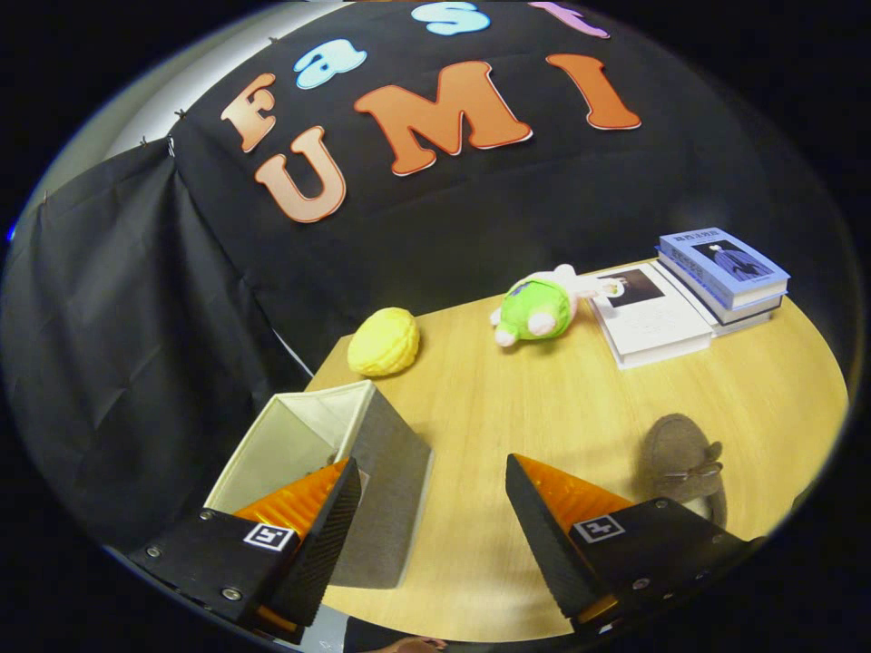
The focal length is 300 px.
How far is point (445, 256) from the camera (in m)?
0.769
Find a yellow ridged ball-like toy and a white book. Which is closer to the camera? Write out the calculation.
Yellow ridged ball-like toy: pixel (383, 342), depth: about 57.4 cm
White book: pixel (650, 317), depth: about 37.8 cm
Depths: 37.8 < 57.4
Closer to the camera: white book
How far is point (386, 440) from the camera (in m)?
0.314
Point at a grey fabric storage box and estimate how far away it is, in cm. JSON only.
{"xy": [376, 472], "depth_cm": 27.6}
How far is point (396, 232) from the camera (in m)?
0.755
